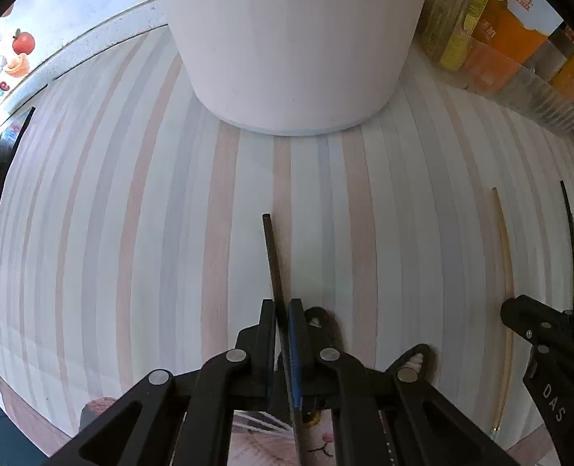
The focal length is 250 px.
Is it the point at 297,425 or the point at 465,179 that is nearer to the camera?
the point at 297,425

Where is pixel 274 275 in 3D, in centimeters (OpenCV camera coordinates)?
(-0.6, 2.2, 12.7)

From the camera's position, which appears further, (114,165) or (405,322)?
(114,165)

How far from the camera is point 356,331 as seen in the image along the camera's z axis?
123mm

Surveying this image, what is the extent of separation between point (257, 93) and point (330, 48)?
46 millimetres

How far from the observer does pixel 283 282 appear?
131 mm

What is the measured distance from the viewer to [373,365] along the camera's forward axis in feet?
0.389

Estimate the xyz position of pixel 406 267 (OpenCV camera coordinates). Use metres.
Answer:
(0.068, 0.019, 0.130)

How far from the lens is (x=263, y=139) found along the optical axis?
151 mm

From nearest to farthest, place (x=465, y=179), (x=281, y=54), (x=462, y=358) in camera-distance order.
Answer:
(x=281, y=54) → (x=462, y=358) → (x=465, y=179)

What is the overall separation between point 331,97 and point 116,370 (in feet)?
0.706

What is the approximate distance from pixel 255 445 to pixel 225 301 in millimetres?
93

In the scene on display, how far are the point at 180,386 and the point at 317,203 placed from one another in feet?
0.372

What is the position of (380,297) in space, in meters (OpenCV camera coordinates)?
(0.052, 0.035, 0.127)

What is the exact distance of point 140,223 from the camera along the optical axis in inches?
5.57

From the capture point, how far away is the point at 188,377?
62 millimetres

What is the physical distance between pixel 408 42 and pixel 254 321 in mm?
184

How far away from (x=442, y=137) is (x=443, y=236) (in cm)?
7.7

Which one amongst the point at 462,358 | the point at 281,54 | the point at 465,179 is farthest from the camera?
the point at 465,179

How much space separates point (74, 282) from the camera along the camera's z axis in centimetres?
13.4

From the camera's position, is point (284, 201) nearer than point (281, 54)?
No

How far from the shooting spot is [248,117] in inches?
5.39

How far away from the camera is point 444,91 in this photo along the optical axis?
0.161m
